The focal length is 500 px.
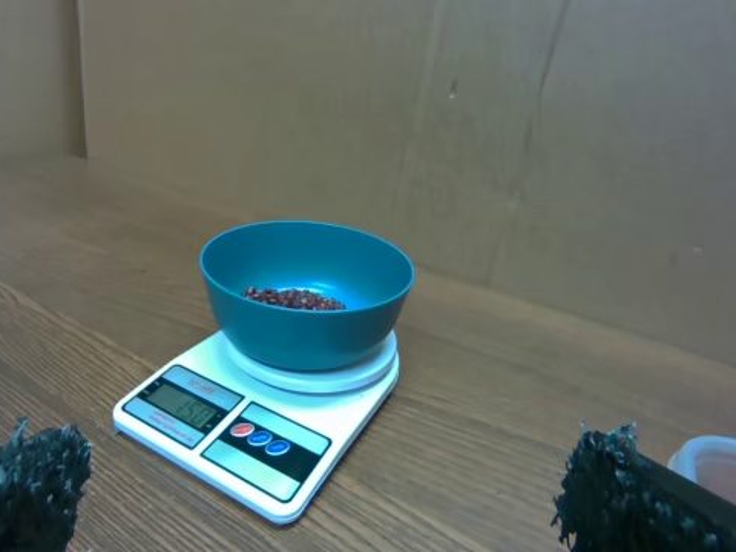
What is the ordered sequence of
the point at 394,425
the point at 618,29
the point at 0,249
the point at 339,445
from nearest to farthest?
the point at 339,445 < the point at 394,425 < the point at 618,29 < the point at 0,249

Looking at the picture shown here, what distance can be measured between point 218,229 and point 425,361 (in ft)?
1.283

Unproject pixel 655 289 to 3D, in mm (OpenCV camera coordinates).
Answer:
(311, 14, 562)

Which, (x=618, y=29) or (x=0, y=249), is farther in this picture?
(x=0, y=249)

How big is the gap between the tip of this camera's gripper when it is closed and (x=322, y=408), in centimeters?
26.8

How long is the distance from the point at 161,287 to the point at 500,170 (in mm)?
412

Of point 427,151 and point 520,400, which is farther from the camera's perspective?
point 427,151

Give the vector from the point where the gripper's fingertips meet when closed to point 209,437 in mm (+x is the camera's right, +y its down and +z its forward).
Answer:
(-98, 73, 227)

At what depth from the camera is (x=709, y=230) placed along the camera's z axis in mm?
525

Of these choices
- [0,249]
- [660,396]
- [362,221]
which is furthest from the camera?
[362,221]

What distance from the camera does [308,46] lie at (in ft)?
2.186

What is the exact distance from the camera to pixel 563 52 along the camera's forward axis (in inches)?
21.17

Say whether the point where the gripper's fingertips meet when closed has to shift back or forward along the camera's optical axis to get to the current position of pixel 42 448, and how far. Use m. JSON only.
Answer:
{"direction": "back", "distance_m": 0.019}

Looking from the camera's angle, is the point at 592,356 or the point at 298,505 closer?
the point at 298,505

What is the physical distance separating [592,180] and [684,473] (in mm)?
363

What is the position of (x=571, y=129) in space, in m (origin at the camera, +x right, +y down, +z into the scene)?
(0.220, -0.159, 0.556)

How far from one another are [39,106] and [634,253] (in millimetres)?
982

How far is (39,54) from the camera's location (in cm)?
82.7

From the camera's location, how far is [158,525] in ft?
0.907

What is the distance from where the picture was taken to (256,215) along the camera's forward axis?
0.781 metres

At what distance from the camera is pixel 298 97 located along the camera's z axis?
27.40 inches

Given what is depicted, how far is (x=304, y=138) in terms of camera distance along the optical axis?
2.334 feet

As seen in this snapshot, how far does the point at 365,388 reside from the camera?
14.99 inches

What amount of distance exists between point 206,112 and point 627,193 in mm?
609

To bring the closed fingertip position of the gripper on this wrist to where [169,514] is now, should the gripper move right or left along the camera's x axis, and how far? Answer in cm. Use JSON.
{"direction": "left", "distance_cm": 11.0}

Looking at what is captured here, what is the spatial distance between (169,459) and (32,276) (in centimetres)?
32.7

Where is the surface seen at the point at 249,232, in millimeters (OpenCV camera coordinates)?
(-107, -39, 438)
